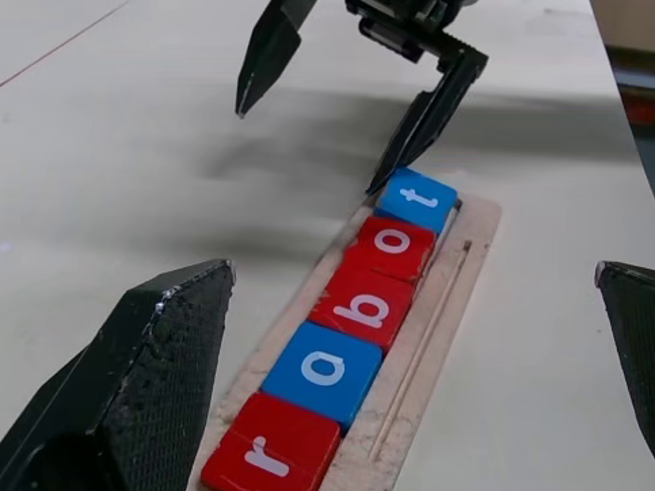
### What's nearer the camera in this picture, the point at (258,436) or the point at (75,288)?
The point at (258,436), I think.

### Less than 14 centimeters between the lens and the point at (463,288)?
nope

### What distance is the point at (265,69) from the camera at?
Approximately 25.6 centimeters.

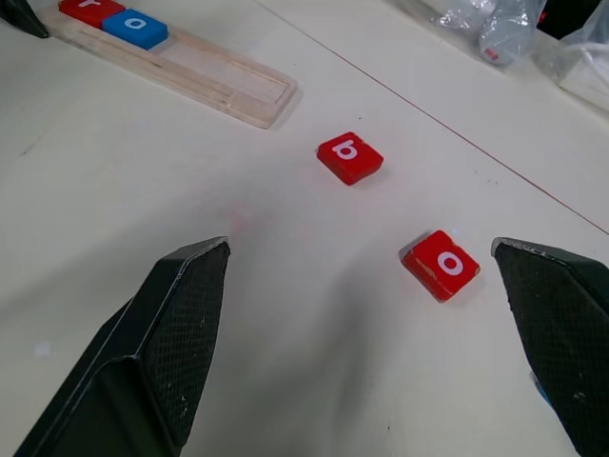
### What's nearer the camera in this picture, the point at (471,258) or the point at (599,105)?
The point at (471,258), I think.

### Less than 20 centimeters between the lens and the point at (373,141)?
nope

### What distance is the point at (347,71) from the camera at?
Approximately 30.5 centimeters.

